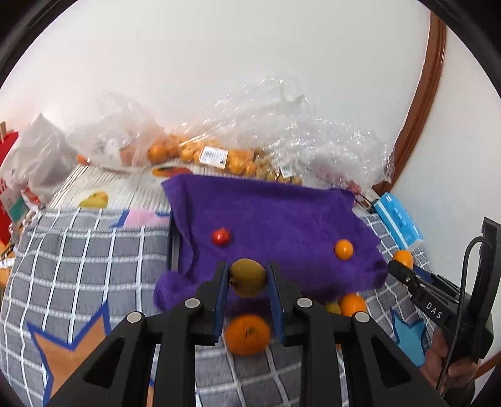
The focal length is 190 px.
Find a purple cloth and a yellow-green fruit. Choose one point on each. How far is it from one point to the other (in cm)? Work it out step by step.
Purple cloth: at (275, 216), depth ≈ 32.1 cm
Yellow-green fruit: at (248, 277), depth ≈ 11.2 cm
Gap across the image ≈ 6.0 cm
Depth gap = 32.1 − 11.2 = 20.9 cm
Distance = √(gap across the image² + depth gap²) = √(6.0² + 20.9²) = 21.7 cm
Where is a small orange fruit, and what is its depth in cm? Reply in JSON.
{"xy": [344, 249], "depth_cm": 27.4}
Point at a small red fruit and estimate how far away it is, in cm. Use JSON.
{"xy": [220, 236], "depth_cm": 23.8}
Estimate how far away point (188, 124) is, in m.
0.37
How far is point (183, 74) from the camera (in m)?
0.32
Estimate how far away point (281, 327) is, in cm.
6.7
